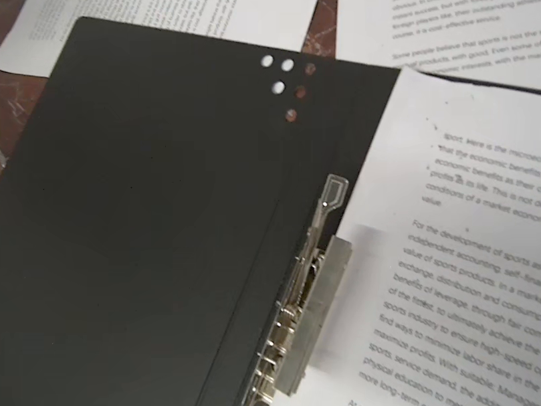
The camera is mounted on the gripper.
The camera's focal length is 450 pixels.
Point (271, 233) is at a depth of 0.247 metres.
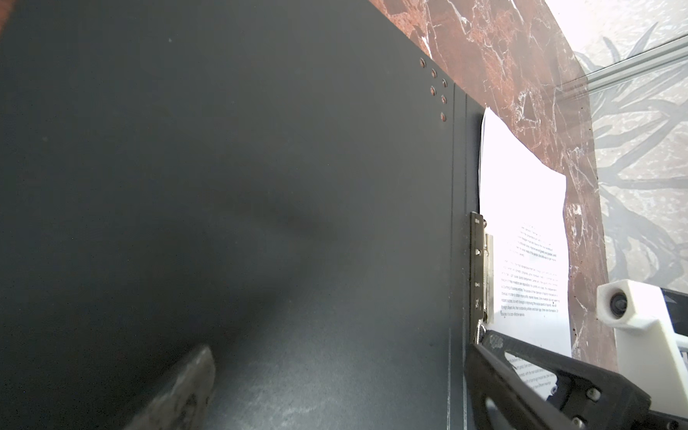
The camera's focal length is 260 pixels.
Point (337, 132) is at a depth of 0.144 metres.
